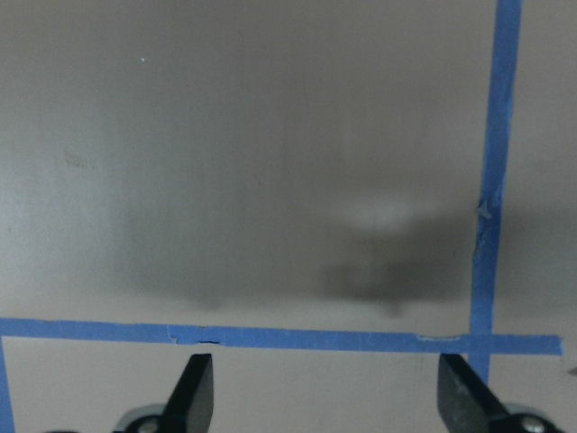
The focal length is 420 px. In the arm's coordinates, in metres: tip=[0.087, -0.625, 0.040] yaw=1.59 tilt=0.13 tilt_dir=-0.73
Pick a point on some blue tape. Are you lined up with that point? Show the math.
Blue tape: at (4, 399)
Where the gripper would land: (324, 321)
Gap right in the picture ~ -0.166 m
Gap up in the picture ~ -0.048 m
Picture right, in the arm's axes = (cos(yaw), sin(yaw)) = (cos(1.59), sin(1.59)) = (-0.019, 1.000)
Picture up, in the arm's axes = (-sin(yaw), cos(yaw)) = (-1.000, -0.019)
Move = gap right * picture right + gap up * picture up = -0.166 * (-0.019, 1.000) + (-0.048) * (-1.000, -0.019) = (0.051, -0.165) m
Target = tip + move = (0.087, -0.625) + (0.051, -0.165) = (0.138, -0.790) m
Distance to move = sqrt(0.051**2 + (-0.165)**2) = 0.173 m
Lined up (within 0.02 m)? 0.173 >= 0.02, so no
